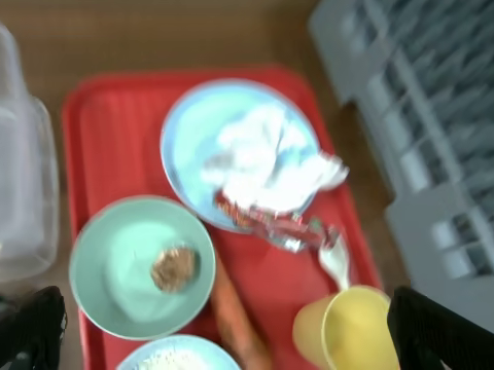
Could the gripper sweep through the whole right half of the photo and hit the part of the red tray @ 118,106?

No.

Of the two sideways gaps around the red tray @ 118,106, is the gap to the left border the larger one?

No.

